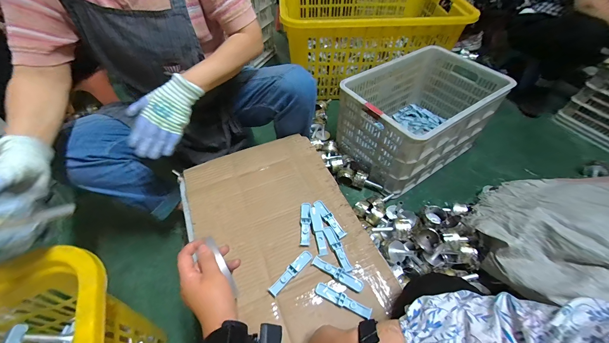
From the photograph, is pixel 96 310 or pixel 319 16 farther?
pixel 319 16

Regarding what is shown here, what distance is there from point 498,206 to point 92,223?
1301mm

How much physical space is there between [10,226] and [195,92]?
366mm

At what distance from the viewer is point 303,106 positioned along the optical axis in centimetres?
64.2

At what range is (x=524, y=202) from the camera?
28.89 inches

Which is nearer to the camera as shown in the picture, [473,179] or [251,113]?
[251,113]

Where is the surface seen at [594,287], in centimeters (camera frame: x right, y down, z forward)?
(57.8, 23.1, 51.1)

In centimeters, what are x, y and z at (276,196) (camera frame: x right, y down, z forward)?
(-6.6, 6.0, 60.6)

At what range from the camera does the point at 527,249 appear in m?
0.61

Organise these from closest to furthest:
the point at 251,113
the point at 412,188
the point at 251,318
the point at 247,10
the point at 251,318 → the point at 247,10 → the point at 251,113 → the point at 412,188

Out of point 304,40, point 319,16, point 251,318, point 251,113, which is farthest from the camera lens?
point 319,16

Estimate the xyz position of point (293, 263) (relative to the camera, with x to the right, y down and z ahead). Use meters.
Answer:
(-0.022, 0.173, 0.483)

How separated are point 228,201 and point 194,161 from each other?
29.3 centimetres

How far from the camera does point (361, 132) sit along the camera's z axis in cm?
92.3

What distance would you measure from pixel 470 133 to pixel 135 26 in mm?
1070

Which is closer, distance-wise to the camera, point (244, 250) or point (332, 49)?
point (244, 250)

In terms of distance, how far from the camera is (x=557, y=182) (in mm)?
783

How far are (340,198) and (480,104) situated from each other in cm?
59.2

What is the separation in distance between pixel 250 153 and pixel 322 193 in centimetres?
22.4

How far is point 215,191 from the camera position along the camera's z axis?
0.61 meters

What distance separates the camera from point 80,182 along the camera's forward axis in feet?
1.86

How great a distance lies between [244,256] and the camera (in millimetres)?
501

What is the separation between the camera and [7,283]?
390 mm
